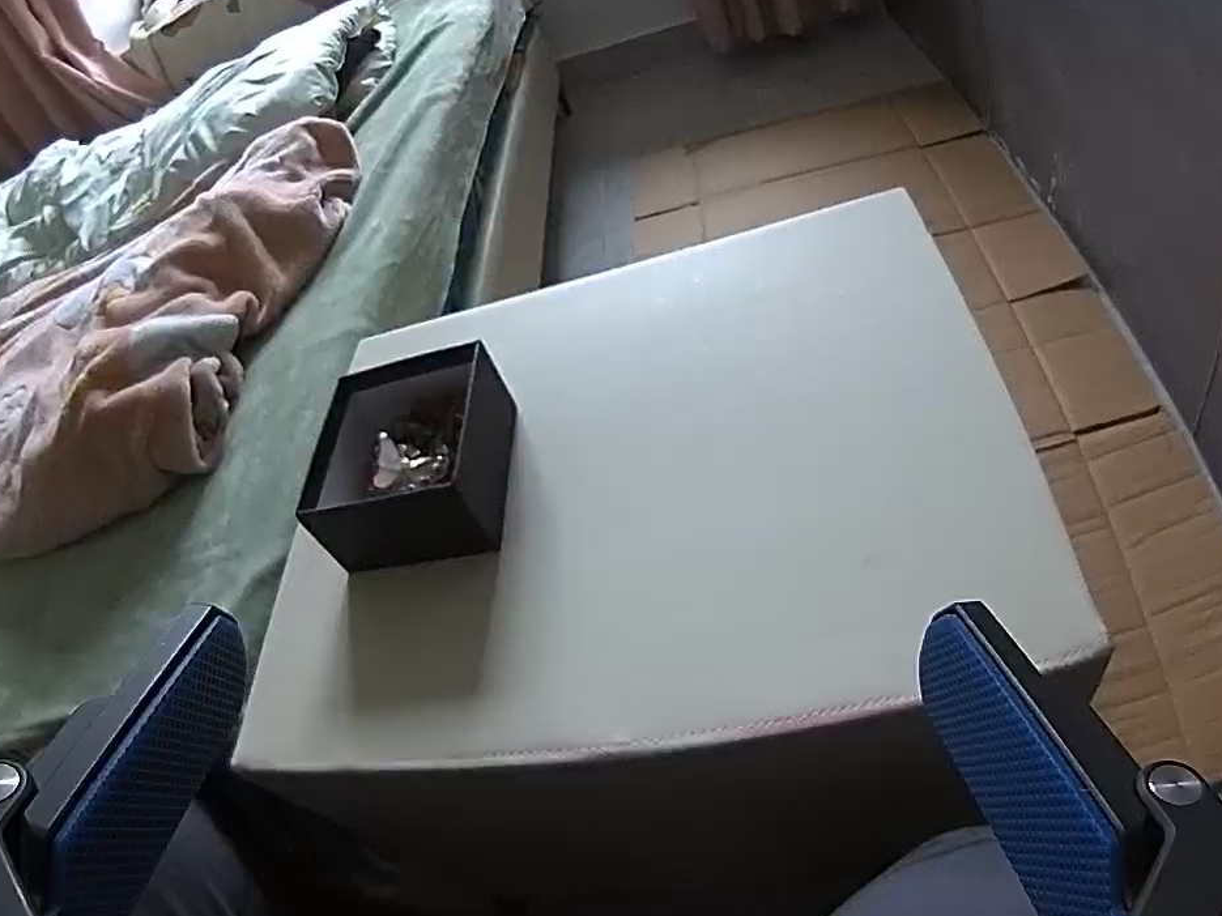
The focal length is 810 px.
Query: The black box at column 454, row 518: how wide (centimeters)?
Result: 12.5 cm
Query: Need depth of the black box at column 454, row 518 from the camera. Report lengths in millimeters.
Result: 424 mm
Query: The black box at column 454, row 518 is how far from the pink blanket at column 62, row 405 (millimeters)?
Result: 420 mm
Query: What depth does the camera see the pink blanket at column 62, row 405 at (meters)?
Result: 0.595 m
